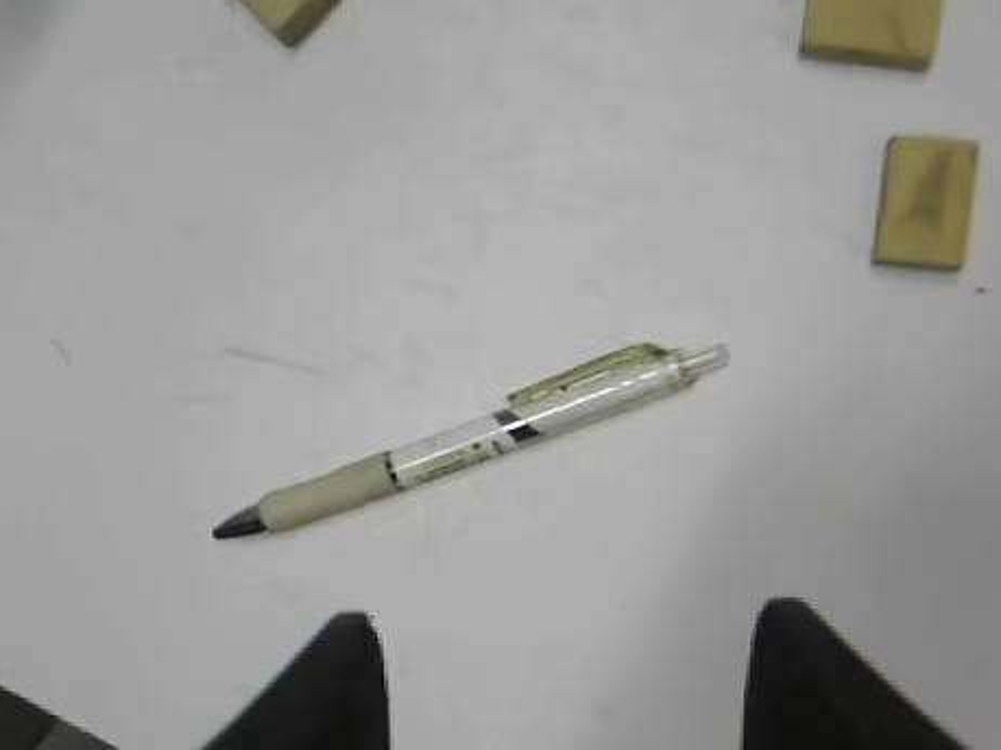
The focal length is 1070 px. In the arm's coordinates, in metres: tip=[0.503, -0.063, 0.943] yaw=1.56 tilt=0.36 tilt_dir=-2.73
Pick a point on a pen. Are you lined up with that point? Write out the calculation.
Pen: at (469, 441)
Where the gripper would land: (651, 503)
Offset right in the image ≈ -0.047 m
Offset up in the image ≈ 0.016 m
Image right, in the arm's axes = (cos(yaw), sin(yaw)) = (cos(1.56), sin(1.56)) = (0.011, 1.000)
Image up, in the arm's axes = (-sin(yaw), cos(yaw)) = (-1.000, 0.011)
Move = offset right * image right + offset up * image up = -0.047 * (0.011, 1.000) + 0.016 * (-1.000, 0.011) = (-0.017, -0.047) m
New position = tip + move = (0.503, -0.063) + (-0.017, -0.047) = (0.486, -0.110) m
Distance to move = sqrt((-0.017)^2 + (-0.047)^2) = 0.050 m
Lined up (within 0.02 m)? 0.050 >= 0.02, so no
